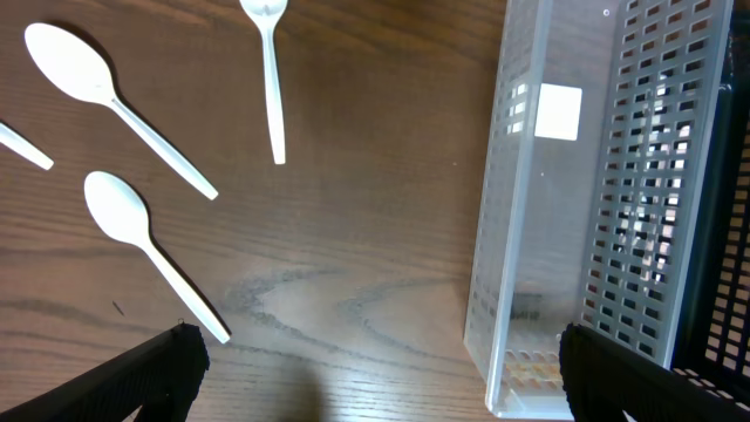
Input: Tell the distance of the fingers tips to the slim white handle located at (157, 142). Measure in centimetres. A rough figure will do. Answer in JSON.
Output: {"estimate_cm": 28}
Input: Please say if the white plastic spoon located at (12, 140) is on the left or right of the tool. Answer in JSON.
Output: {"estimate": "left"}
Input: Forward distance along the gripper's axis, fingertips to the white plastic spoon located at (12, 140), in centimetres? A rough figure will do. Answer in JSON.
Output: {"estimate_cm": 21}
